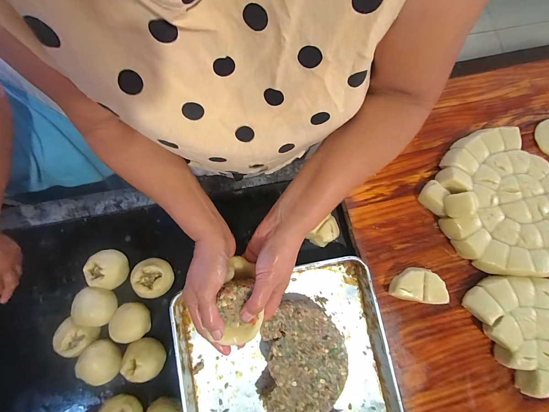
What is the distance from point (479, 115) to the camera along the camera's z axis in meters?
0.628

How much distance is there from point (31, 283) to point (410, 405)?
806 mm

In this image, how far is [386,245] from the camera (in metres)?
0.560

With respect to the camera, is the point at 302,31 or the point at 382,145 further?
the point at 382,145

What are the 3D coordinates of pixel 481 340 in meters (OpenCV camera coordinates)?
(0.428, 0.277, 0.536)

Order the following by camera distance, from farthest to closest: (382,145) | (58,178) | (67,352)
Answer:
(58,178), (67,352), (382,145)

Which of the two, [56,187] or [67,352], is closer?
[67,352]

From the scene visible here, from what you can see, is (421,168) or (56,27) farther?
(421,168)

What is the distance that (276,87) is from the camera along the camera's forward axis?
0.237 m

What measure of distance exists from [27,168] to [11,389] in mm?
458

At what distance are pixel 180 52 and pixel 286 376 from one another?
0.535 meters

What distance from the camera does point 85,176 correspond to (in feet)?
2.335

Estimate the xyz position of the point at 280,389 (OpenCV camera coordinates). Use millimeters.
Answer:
(11, 345, 488)

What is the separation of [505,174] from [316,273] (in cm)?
44.8

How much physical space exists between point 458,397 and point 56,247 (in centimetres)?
89.4

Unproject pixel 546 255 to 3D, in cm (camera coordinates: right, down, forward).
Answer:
(55.3, 10.1, 52.9)

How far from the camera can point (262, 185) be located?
603 mm

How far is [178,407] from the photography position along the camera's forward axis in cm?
49.5

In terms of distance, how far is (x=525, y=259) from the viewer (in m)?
0.519

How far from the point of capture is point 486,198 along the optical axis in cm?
54.2

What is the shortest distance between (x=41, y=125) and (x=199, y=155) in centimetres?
48.7

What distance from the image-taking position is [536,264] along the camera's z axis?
0.513 meters

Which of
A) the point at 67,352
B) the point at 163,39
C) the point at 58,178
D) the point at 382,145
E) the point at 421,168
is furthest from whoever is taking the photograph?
the point at 58,178
